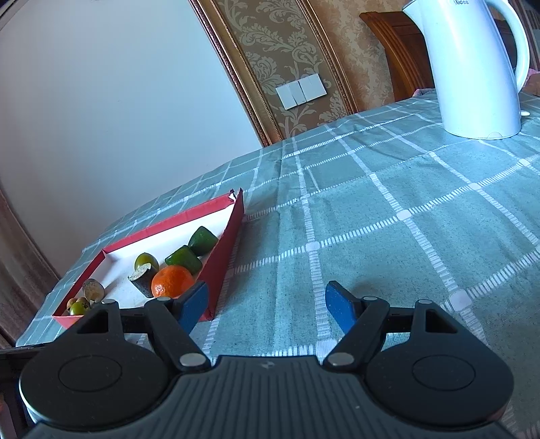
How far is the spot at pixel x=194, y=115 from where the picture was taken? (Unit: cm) Around 83.1 cm.
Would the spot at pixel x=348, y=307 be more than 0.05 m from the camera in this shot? Yes.
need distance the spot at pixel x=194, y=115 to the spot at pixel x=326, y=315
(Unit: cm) Around 86.7 cm.
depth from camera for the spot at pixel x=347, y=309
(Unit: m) Around 0.101 m.
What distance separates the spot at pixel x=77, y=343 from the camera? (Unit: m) Around 0.051 m.
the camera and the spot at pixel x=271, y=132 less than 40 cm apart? No.
